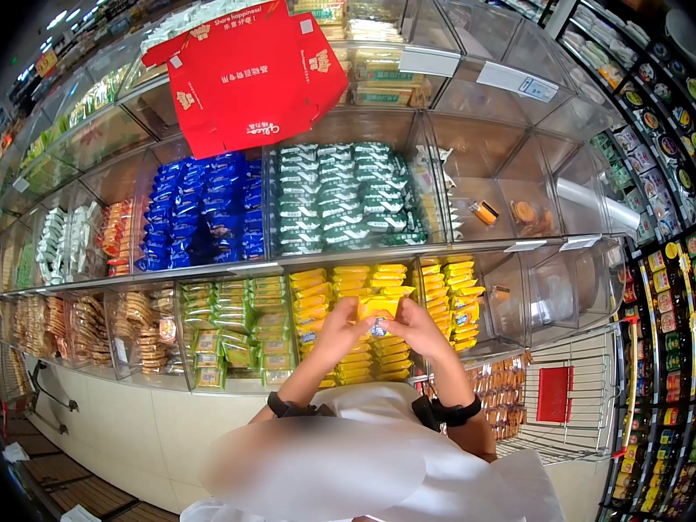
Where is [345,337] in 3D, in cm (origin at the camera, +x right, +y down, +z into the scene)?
(-0.4, 10.5, 35.8)

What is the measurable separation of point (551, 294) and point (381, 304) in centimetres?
74.8

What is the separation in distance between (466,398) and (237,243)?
483 millimetres

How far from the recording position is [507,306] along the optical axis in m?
0.78

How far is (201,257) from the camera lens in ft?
1.52

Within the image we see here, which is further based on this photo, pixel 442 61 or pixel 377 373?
pixel 377 373

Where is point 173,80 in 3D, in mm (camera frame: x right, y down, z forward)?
(-276, -282, 278)

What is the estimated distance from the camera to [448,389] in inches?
13.38

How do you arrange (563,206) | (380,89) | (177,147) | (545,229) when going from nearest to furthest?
(380,89) → (177,147) → (545,229) → (563,206)

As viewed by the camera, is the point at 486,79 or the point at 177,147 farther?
the point at 177,147

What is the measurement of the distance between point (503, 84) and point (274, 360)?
74.5cm

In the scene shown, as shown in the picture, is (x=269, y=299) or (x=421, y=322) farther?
(x=269, y=299)

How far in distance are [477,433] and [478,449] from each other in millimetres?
26

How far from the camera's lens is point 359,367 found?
57.8 cm

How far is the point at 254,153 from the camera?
1.754 feet

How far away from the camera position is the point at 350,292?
0.58 meters

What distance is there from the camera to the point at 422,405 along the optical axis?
14.56 inches

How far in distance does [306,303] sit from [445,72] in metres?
0.53

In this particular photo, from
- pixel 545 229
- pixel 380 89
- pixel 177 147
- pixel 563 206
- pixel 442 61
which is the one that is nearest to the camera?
pixel 442 61

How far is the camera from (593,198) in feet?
1.63

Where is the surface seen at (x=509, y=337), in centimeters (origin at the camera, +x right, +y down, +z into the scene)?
(52.1, 24.9, 73.0)

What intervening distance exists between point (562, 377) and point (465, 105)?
998 mm

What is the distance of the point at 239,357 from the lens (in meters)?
0.58
